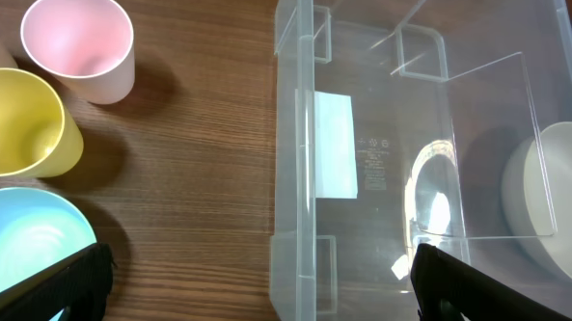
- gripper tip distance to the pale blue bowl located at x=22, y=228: 27.2 cm
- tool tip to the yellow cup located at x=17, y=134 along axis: 17.8 cm
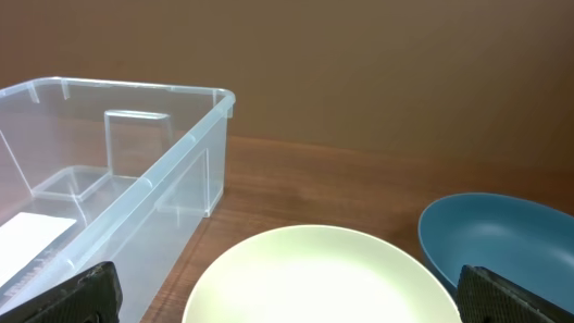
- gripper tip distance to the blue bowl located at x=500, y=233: 39.8 cm
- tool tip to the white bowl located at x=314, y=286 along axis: 17.7 cm
